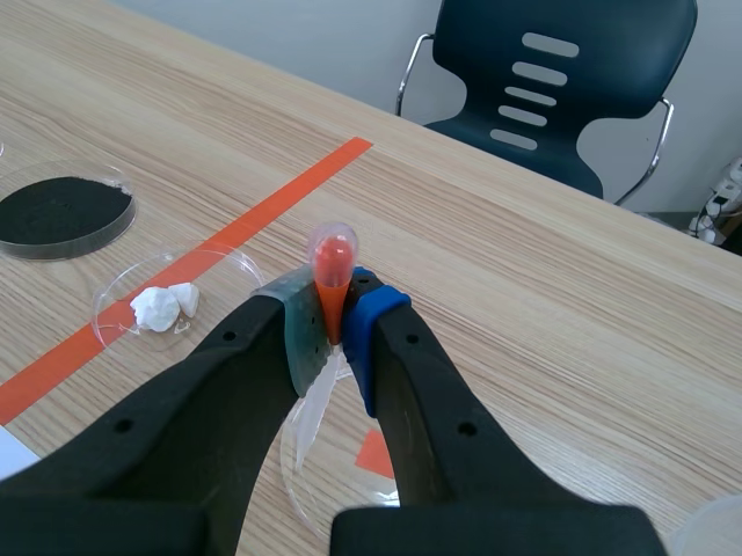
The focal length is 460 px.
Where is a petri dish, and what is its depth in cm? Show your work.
Location: (227, 278)
Endpoints: (106, 351), (234, 250)
Size in the image = sqrt((234 - 106)^2 + (351 - 250)^2) = 163 px
Real size: about 9.3 cm
Depth = focal length * real size / size in the image = 460 * 9.3 / 163 = 26.2 cm
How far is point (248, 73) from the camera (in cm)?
46.5
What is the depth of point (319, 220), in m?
0.32
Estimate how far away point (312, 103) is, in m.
0.44
